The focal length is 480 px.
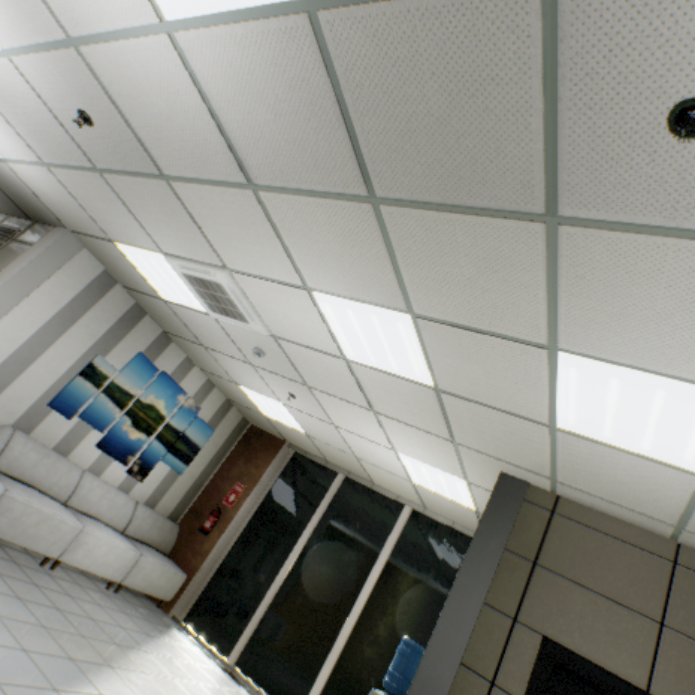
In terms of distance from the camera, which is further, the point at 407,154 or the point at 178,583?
the point at 178,583

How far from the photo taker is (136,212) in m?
4.66

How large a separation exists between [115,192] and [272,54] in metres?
2.90

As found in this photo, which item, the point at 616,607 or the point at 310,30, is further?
the point at 616,607

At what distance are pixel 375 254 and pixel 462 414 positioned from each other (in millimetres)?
1900

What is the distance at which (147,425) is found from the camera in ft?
25.8

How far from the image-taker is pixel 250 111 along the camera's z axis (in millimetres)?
2700

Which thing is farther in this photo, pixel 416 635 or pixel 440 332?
pixel 416 635

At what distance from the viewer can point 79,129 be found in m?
3.95

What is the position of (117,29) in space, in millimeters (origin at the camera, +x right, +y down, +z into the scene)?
(-1318, -1839, 2764)

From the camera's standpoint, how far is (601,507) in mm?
4266

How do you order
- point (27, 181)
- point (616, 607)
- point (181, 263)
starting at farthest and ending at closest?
point (27, 181) > point (181, 263) > point (616, 607)

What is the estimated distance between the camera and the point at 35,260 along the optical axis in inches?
235

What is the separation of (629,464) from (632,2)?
306 cm

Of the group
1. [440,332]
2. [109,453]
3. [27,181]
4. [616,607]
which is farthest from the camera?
[109,453]

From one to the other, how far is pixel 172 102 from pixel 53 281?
4196 mm

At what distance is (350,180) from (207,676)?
6387 millimetres

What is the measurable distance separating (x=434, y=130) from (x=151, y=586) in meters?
7.99

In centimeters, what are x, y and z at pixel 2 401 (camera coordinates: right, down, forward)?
(-422, 65, 615)

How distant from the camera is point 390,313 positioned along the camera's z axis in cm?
359

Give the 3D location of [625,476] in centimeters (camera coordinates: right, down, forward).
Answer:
(215, 99, 362)

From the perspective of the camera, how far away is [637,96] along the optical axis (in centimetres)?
158

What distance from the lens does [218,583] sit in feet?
27.0
